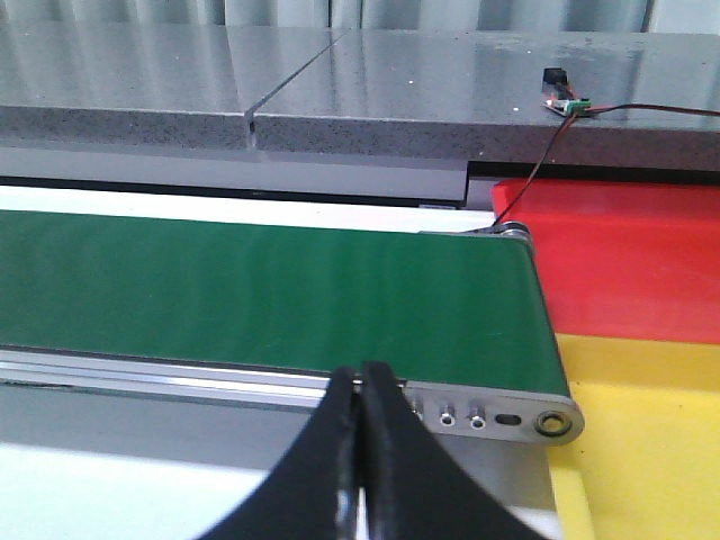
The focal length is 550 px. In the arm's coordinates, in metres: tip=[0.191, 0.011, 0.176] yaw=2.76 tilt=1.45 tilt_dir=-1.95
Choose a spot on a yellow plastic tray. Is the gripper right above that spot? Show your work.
Yellow plastic tray: pixel (638, 477)
Going straight down, the gripper lands: below the picture
Gap right in the picture ~ 0.138 m
Gap up in the picture ~ 0.119 m
Picture right, in the arm's axes = (cos(yaw), sin(yaw)) = (cos(2.76), sin(2.76)) = (-0.928, 0.372)
Picture up, in the arm's axes = (-sin(yaw), cos(yaw)) = (-0.372, -0.928)
Move = gap right * picture right + gap up * picture up = 0.138 * (-0.928, 0.372) + 0.119 * (-0.372, -0.928) = (-0.172, -0.059) m
New position = tip + move = (0.191, 0.011) + (-0.172, -0.059) = (0.019, -0.048) m
Distance to move = sqrt((-0.172)**2 + (-0.059)**2) = 0.182 m
Lined up (within 0.02 m)? 0.182 >= 0.02, so no
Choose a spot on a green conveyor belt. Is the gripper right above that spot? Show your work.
Green conveyor belt: pixel (443, 306)
Going straight down, the gripper lands: below the picture
Gap right in the picture ~ 0.042 m
Gap up in the picture ~ 0.175 m
Picture right, in the arm's axes = (cos(yaw), sin(yaw)) = (cos(2.76), sin(2.76)) = (-0.928, 0.372)
Picture up, in the arm's axes = (-sin(yaw), cos(yaw)) = (-0.372, -0.928)
Move = gap right * picture right + gap up * picture up = 0.042 * (-0.928, 0.372) + 0.175 * (-0.372, -0.928) = (-0.104, -0.147) m
New position = tip + move = (0.191, 0.011) + (-0.104, -0.147) = (0.087, -0.136) m
Distance to move = sqrt((-0.104)**2 + (-0.147)**2) = 0.180 m
Lined up (within 0.02 m)? 0.180 >= 0.02, so no
